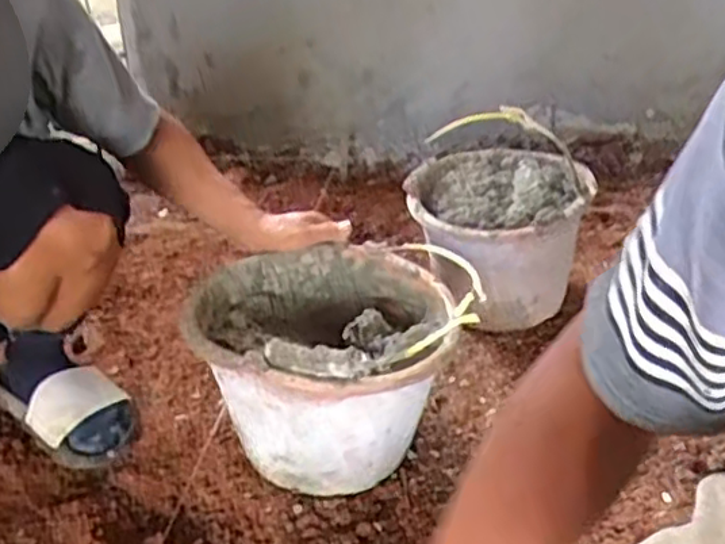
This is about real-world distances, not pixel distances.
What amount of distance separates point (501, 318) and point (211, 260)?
0.54 m

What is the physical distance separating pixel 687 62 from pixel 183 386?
1.23 meters

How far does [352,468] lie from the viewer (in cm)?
77.0

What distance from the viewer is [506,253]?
94.1 centimetres

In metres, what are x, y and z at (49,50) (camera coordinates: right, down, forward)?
(-0.272, -0.192, 0.655)

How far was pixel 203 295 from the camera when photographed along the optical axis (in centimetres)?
80.7

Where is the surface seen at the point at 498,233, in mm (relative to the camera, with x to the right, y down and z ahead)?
(170, -48, 939)

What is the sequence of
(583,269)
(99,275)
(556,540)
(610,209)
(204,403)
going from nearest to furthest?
(556,540) → (99,275) → (204,403) → (583,269) → (610,209)

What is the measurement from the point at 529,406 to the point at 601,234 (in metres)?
0.93

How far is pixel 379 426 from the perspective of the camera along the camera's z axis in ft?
2.44

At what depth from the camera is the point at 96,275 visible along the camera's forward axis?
0.77 metres

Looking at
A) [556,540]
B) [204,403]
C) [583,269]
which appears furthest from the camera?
[583,269]

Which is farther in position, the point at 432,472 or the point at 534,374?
the point at 432,472

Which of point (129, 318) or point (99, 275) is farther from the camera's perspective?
point (129, 318)

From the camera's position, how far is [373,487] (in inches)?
31.65

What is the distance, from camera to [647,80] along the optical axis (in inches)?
62.76

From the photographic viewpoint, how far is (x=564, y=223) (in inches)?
37.23

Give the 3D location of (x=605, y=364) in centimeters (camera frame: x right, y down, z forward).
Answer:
(11.6, 4.4, 36.0)

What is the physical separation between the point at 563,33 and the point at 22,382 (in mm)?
1207

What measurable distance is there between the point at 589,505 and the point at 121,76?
1.907 ft

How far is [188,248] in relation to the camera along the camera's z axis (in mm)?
1338

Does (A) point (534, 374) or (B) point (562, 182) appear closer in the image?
(A) point (534, 374)

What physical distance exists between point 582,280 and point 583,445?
771mm
